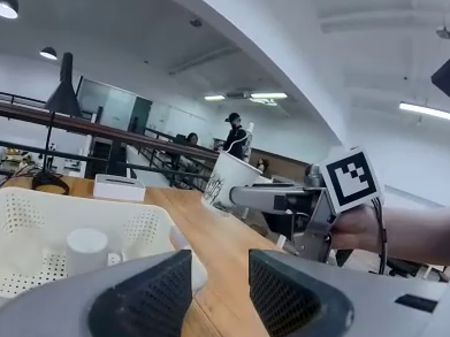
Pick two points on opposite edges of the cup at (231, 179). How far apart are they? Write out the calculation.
Physical span: about 8.6 cm
Endpoints: (215, 212), (241, 161)
Span in the image = sqrt((241 - 215)^2 + (212 - 161)^2) = 57 px
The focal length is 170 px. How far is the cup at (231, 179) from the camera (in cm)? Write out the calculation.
Distance = focal length * physical span / span in the image = 170 * 8.6 / 57 = 25.6 cm
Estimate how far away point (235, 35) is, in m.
1.413
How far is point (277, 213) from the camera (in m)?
0.219
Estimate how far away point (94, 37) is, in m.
3.519
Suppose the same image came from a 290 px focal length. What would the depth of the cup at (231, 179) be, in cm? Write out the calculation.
Distance = focal length * physical span / span in the image = 290 * 8.6 / 57 = 43.8 cm
